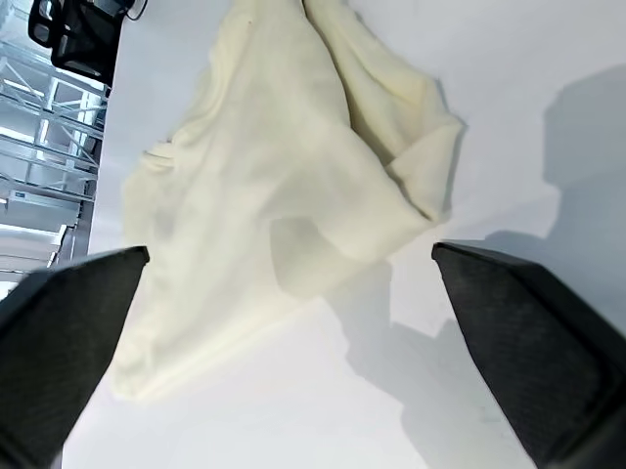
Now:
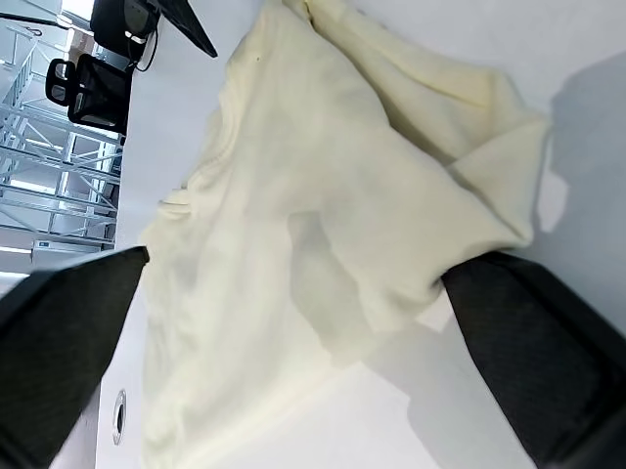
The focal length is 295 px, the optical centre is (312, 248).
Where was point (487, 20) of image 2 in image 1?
[440, 26]
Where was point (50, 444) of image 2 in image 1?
on the gripper
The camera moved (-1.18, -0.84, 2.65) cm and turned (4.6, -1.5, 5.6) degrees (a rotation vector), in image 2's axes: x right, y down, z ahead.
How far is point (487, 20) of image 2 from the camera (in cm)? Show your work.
Match in image 1: (440, 26)
Lens distortion: small
With the camera's turn undone = (440, 26) rotated by (-4.6, 1.5, -5.6) degrees = (422, 48)
Parallax in x = 422 − 487 = -65 px
Pixels from centre = 422 − 312 = 110 px
Depth = (focal length × move right − pixels from centre × move ahead) ÷ parallax = (295 × (-1.18) − 110 × 2.65) ÷ (-65) = (-348.1 − 291.5) ÷ (-65) = -639.6 ÷ (-65) = 9.8 cm
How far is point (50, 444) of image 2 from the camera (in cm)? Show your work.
Match in image 1: it moves with the camera, so can't triangulate
Depth by eye ≈ 5.8 cm
